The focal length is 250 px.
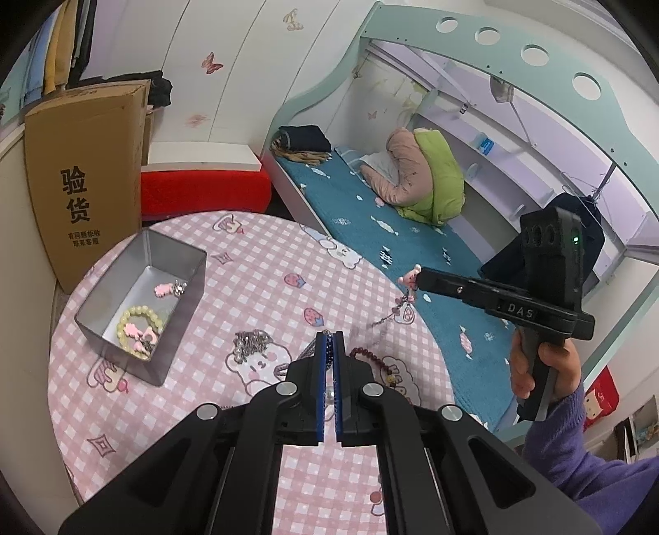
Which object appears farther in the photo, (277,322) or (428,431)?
(277,322)

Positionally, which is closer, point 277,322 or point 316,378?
point 316,378

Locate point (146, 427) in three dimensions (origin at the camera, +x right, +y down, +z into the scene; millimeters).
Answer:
(-179, 147, 164)

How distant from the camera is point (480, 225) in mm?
1620

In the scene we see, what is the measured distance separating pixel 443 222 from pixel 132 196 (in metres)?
1.726

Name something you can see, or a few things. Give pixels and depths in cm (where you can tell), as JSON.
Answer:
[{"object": "silver metal box", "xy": [140, 305], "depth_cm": 24.4}, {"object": "tall cardboard box", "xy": [82, 185]}, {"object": "pink charm", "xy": [408, 280], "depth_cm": 21.9}, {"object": "red bench", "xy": [206, 189], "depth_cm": 117.8}, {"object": "teal cover", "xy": [391, 247], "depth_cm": 118.3}, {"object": "round pink checked table", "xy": [255, 288], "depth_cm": 34.1}]

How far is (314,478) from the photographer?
20.2 cm

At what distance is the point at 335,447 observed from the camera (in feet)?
0.771

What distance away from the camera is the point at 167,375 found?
21.1 cm

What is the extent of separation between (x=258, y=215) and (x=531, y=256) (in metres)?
0.430

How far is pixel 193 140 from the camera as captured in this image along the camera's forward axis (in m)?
1.216

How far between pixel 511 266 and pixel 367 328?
4.500 feet

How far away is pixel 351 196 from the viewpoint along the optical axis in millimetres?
1387

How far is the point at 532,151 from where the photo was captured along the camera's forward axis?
1.194 m

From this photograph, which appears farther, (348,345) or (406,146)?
(406,146)

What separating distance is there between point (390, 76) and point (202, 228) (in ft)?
6.102

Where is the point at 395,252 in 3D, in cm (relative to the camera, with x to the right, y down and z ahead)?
(29.7, -10.8, 116.0)

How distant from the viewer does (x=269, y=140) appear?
57.12 inches
